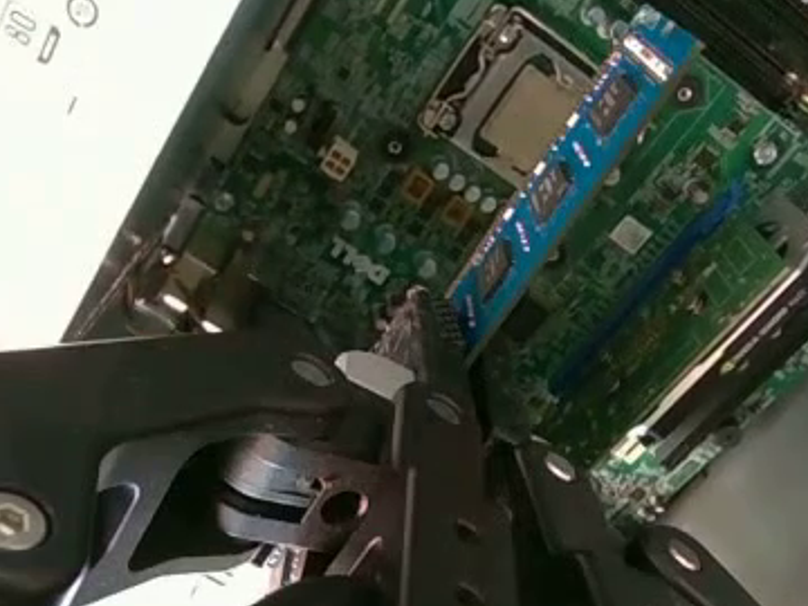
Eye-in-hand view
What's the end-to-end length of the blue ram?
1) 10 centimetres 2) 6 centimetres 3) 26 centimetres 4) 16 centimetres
2) 6 centimetres
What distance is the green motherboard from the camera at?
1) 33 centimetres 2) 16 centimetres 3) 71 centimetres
1) 33 centimetres
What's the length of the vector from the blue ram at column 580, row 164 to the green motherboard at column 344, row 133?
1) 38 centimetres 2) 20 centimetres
2) 20 centimetres
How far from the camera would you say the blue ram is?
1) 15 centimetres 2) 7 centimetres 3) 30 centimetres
1) 15 centimetres
